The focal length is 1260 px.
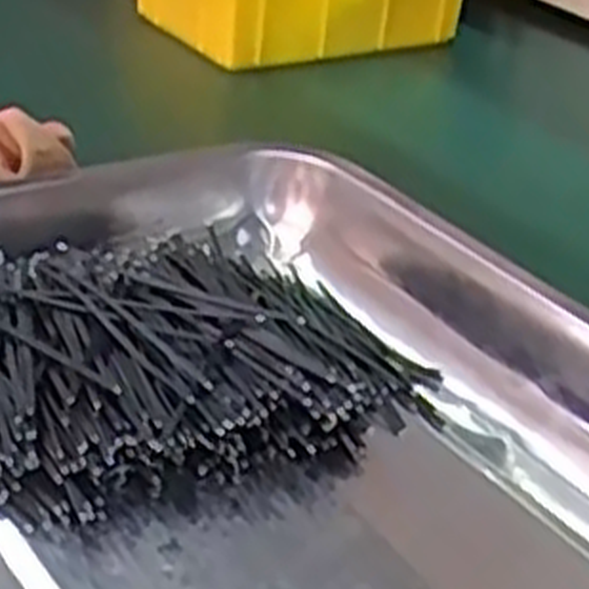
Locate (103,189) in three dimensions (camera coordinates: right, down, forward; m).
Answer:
(-0.077, -0.042, 0.508)

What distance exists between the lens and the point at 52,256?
470 millimetres

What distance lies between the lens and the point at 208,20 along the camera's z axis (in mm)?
769

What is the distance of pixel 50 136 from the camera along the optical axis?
0.525 m

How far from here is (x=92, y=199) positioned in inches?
19.84

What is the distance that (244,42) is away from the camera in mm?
759

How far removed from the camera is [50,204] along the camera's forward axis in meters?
0.497

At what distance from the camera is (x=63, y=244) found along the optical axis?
0.469 meters

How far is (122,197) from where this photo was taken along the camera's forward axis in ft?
1.682

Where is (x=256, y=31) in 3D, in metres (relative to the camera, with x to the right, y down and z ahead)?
(-0.023, -0.158, 0.754)

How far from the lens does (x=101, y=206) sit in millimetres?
506

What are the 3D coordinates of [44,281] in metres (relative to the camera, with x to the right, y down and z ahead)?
(-0.092, -0.005, 0.463)
